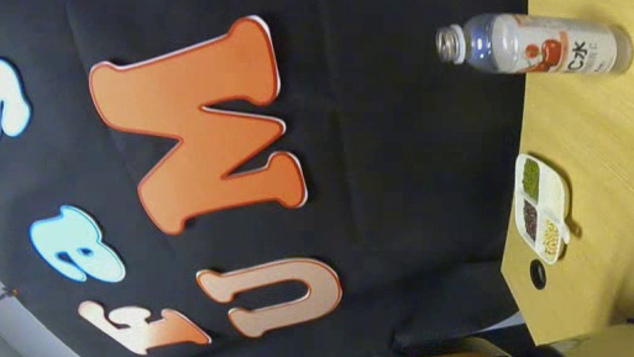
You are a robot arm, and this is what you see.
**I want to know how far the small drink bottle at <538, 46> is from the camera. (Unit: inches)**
The small drink bottle at <538, 46> sits about 11.0 in away.

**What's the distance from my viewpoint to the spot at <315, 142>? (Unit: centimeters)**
Estimated at 63.6 cm.

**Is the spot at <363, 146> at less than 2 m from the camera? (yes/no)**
yes

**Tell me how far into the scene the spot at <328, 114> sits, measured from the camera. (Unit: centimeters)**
It's roughly 61.0 cm from the lens.

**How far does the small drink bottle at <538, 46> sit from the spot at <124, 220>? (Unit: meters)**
Best guess: 0.710 m.

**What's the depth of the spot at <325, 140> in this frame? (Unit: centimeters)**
63.5 cm.

